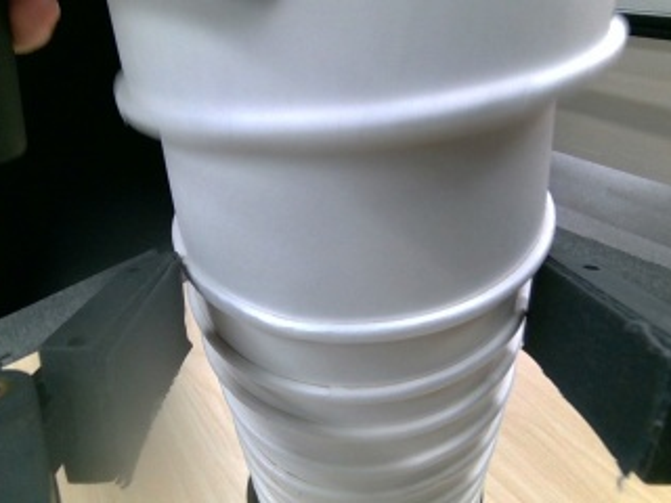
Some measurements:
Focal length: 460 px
proximity winner point (x=435, y=202) vs point (x=91, y=76): point (x=435, y=202)
distance from camera to point (x=472, y=434): 3.9 inches
point (x=370, y=202) vs point (x=667, y=59) closest: point (x=370, y=202)
point (x=472, y=434)–point (x=370, y=202) distance: 2.5 inches
